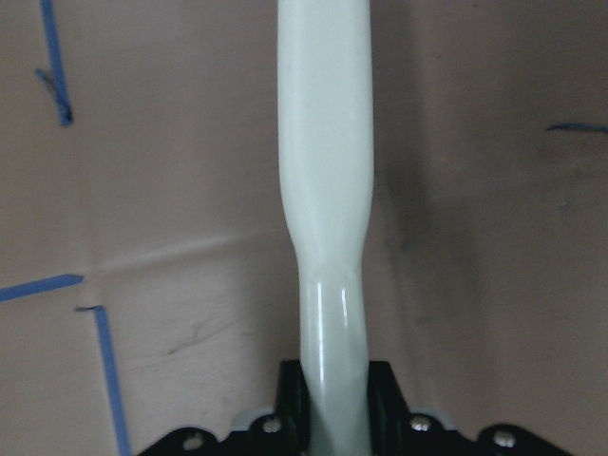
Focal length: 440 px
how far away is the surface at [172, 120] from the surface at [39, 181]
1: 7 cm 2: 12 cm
2

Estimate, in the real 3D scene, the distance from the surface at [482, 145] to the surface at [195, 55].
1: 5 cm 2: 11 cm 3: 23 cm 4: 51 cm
3

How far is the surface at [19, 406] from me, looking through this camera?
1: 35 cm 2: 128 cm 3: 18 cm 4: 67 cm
1

